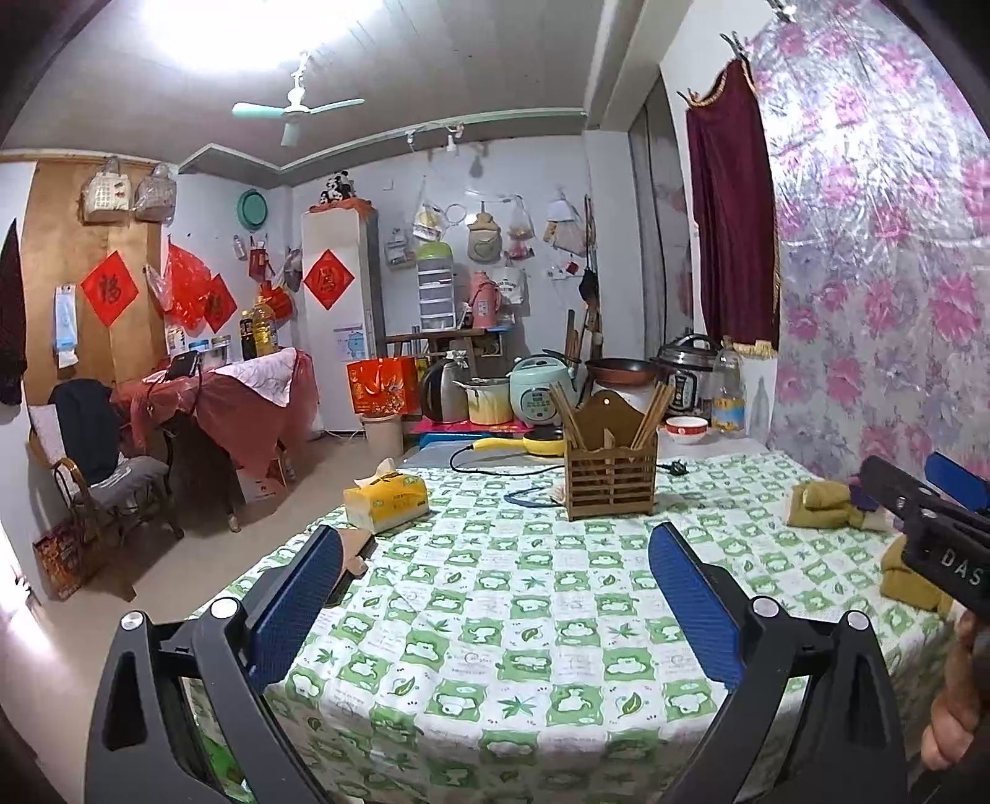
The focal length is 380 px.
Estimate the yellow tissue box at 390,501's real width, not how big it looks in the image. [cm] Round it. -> 9
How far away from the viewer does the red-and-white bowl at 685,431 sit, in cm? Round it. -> 93
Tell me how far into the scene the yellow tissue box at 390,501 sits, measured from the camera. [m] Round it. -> 0.58
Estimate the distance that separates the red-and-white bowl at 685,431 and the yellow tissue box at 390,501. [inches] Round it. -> 30
